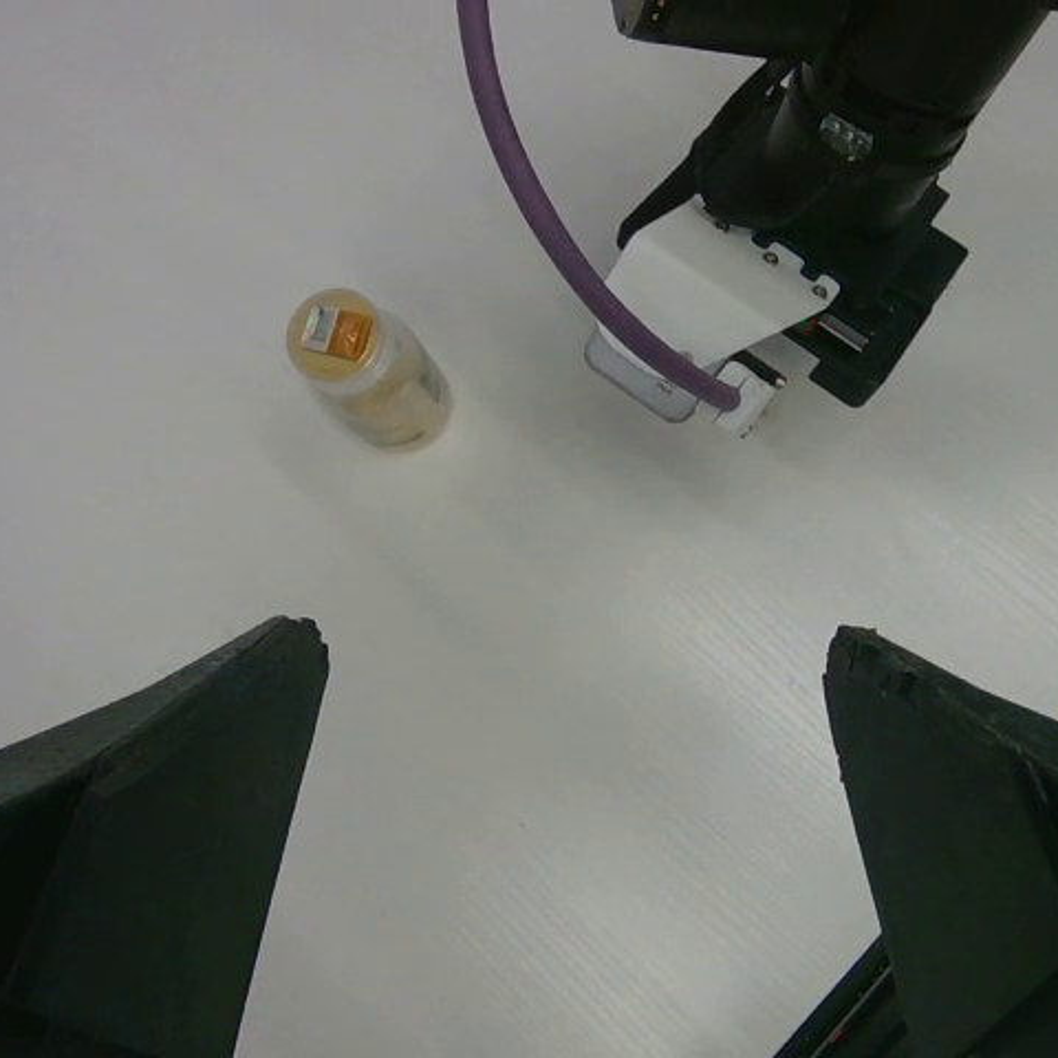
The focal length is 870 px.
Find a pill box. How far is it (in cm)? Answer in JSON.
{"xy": [644, 382], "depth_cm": 27.4}
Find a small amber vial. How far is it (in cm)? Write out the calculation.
Position in the image: (364, 371)
Endpoints: (327, 404), (413, 335)
Span in pixels = sqrt((413 - 327)**2 + (404 - 335)**2) = 110 px
Actual span ~ 4.6 cm
Depth = focal length * actual span / span in pixels = 870 * 4.6 / 110 = 36.4 cm
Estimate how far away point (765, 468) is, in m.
0.409
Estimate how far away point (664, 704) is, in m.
0.397
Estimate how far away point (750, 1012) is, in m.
0.373
